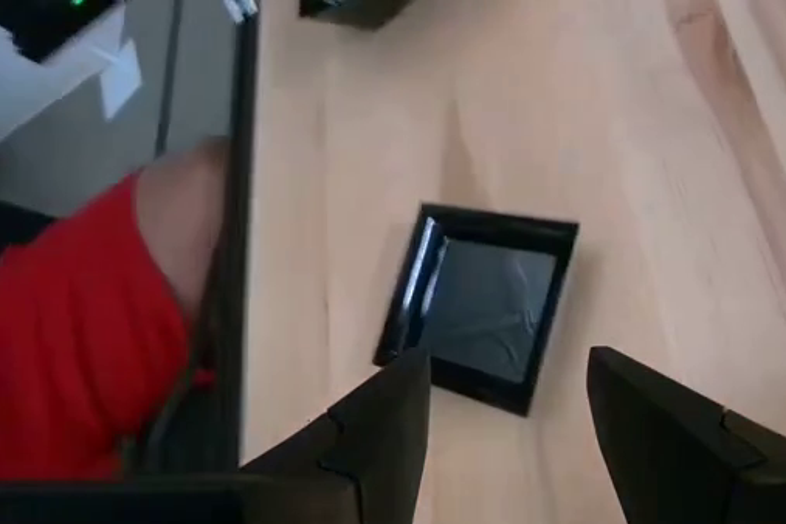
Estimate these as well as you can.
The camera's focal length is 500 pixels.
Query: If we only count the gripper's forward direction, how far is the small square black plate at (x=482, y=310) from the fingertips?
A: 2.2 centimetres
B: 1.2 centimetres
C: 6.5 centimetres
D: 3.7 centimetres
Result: C: 6.5 centimetres
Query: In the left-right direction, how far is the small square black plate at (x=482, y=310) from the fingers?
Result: 0.5 centimetres left
